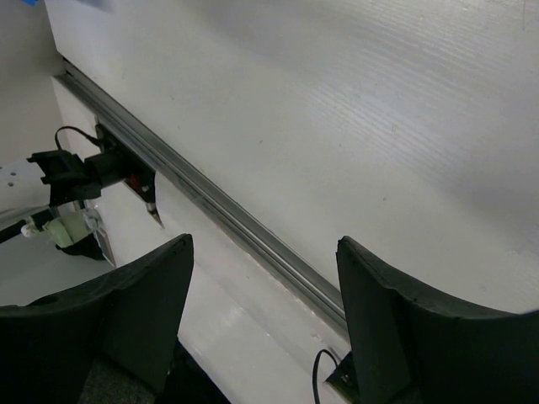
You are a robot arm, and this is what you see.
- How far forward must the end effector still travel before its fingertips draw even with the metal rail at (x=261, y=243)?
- 15.7 cm
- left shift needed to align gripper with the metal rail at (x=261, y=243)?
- Yes
